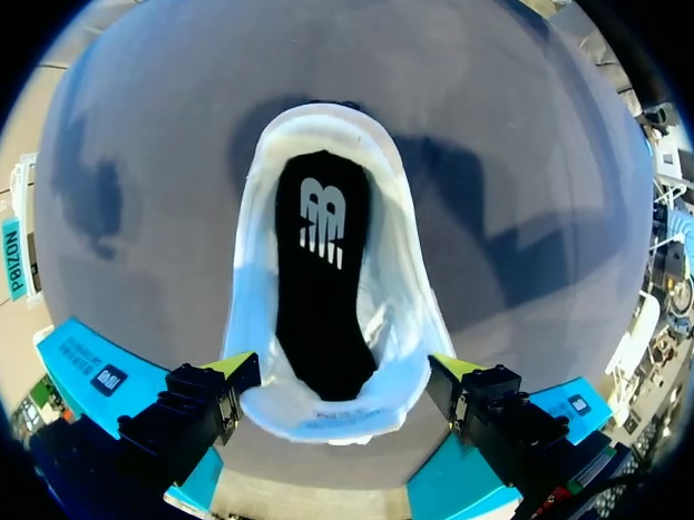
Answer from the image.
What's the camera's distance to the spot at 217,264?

7.7 in or so.

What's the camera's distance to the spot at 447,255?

7.7 in or so.

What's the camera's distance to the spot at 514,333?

8.7 in or so.

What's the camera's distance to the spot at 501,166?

6.9 in or so.

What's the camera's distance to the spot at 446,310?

8.3 in or so.

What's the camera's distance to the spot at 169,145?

6.4 in or so.

